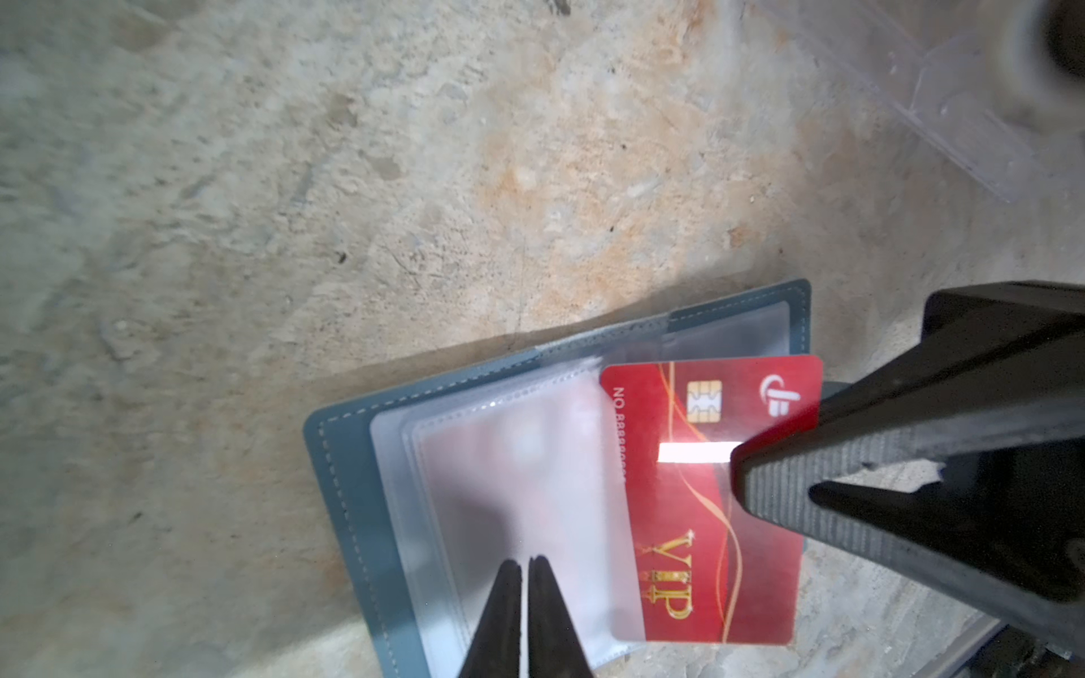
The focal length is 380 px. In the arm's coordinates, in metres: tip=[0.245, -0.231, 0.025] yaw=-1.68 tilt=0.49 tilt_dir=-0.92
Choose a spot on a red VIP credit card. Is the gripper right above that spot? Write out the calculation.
Red VIP credit card: at (717, 561)
Going straight down, the gripper lands at: (502, 548)
Error right in the picture: about 0.062 m
Error up in the picture: about -0.008 m
Picture right, in the arm's axes = (cos(yaw), sin(yaw)) = (cos(-1.68), sin(-1.68)) = (-0.109, -0.994)
Picture up, in the arm's axes = (-sin(yaw), cos(yaw)) = (0.994, -0.109)
Move = error right * picture right + error up * picture up = 0.062 * (-0.109, -0.994) + (-0.008) * (0.994, -0.109) = (-0.015, -0.061) m
Goal = tip + move = (0.245, -0.231) + (-0.015, -0.061) = (0.230, -0.292) m
Length of the move = sqrt((-0.015)^2 + (-0.061)^2) = 0.063 m
Lined up (within 0.02 m)? 0.063 >= 0.02, so no
